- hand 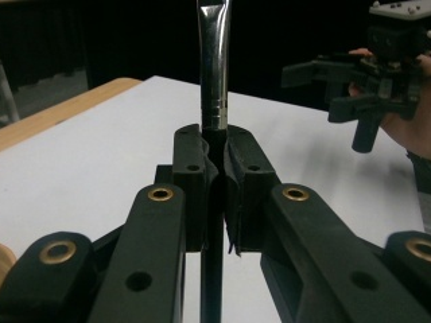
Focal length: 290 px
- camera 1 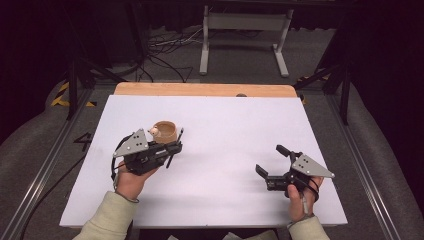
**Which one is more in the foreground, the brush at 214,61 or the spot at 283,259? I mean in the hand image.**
The spot at 283,259

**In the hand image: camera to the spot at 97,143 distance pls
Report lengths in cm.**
41.2 cm

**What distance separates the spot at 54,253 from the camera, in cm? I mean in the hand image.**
5.5 cm

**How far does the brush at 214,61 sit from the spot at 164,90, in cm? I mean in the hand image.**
52.8 cm

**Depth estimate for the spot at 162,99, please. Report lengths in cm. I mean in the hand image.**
56.7 cm

